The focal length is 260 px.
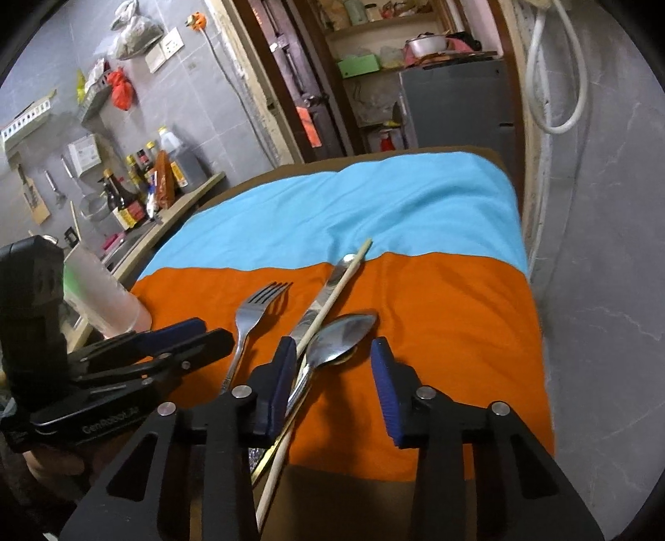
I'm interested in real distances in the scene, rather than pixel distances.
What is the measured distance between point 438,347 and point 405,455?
63 millimetres

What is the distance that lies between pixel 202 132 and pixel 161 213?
0.29 metres

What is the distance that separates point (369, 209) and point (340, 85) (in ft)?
5.46

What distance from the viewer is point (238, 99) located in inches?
21.77

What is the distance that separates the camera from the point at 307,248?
0.769 ft

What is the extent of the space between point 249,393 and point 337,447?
0.07 m

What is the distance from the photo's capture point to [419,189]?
0.717ft

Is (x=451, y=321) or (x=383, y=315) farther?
(x=383, y=315)

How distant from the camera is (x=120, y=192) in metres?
0.65

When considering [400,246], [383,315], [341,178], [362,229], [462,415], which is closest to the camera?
[462,415]

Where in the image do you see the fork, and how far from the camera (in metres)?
[254, 312], 0.179 metres

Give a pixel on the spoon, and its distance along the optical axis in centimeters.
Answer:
(345, 333), 14.7 centimeters

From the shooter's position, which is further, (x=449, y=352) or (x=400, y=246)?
(x=400, y=246)

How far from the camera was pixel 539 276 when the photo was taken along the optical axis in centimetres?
68.7

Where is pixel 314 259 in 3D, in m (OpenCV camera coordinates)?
(-0.014, -0.016, 0.223)

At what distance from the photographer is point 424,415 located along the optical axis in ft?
0.22

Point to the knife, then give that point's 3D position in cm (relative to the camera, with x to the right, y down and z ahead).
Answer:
[320,304], at (-0.7, 1.9, 18.3)

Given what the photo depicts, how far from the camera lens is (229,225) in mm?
309

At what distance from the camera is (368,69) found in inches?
47.90

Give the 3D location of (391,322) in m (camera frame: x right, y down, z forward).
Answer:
(0.039, 0.028, 0.155)
